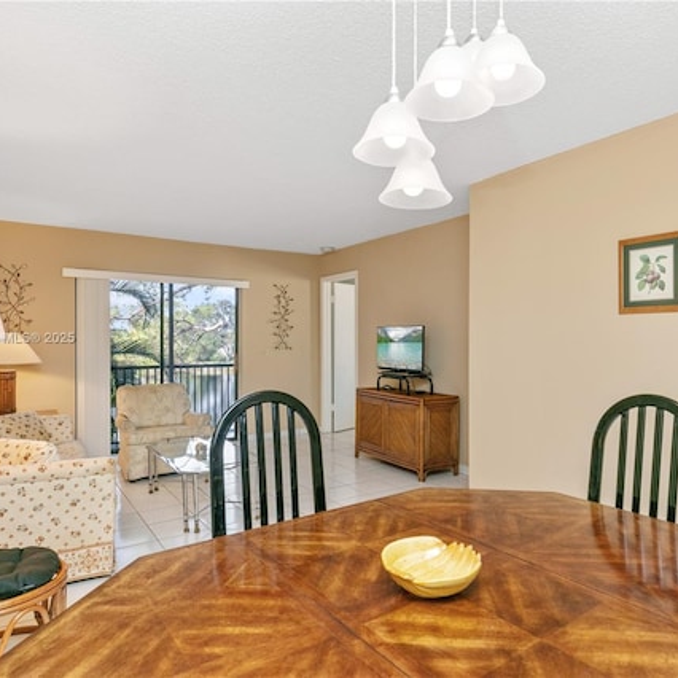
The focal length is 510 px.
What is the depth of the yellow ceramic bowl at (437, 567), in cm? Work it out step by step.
Opposite edges: (381, 564), (482, 564)
Real size ≈ 22.7 cm
Apparent size = 482 − 381 = 101 px
Distance = focal length × real size / apparent size = 510 × 22.7 / 101 = 114.6 cm
